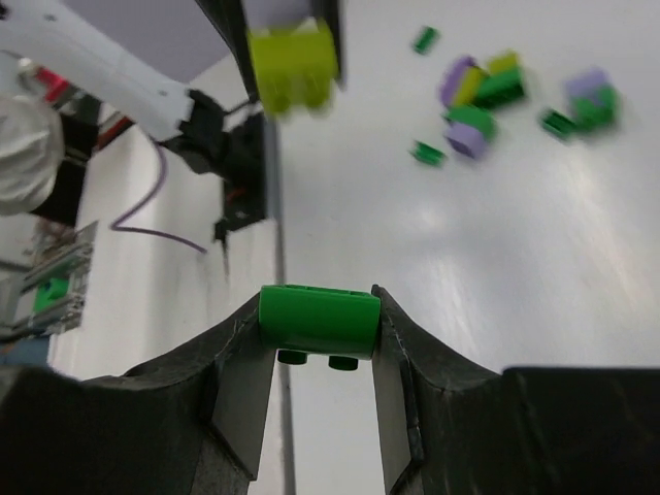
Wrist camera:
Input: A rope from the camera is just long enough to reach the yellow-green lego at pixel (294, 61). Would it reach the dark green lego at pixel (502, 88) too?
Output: No
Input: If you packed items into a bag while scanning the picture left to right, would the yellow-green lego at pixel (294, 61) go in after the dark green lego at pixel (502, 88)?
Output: No
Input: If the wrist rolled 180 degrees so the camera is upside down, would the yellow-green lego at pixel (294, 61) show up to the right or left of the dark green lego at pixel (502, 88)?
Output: Right
